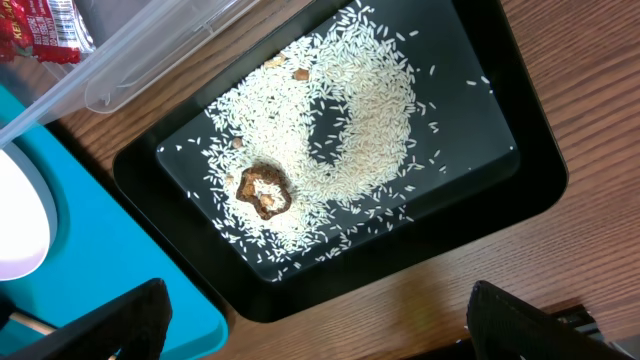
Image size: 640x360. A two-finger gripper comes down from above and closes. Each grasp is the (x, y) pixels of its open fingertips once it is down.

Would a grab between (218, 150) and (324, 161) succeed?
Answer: No

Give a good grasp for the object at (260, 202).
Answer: [[219, 183], [319, 197]]

